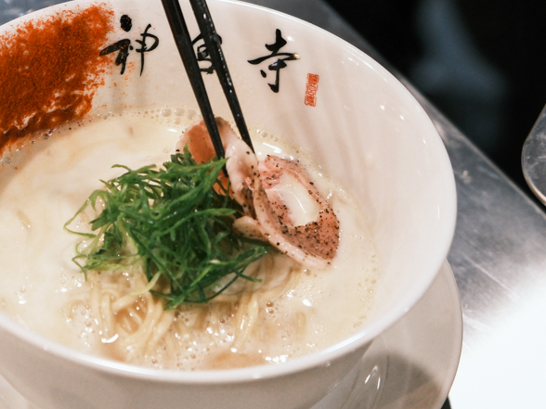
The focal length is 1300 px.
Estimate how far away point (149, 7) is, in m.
0.528
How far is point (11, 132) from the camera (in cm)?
52.6
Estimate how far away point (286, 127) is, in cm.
56.0
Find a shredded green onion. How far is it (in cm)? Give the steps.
Location: (169, 231)
Endpoints: (80, 209), (266, 253)
Size in pixels = sqrt((266 - 80)**2 + (253 - 209)**2) = 191 px
Actual size ~ 7.3 cm
Distance from the camera = focal length * actual size / size in pixels = 1300 * 7.3 / 191 = 49.7 cm
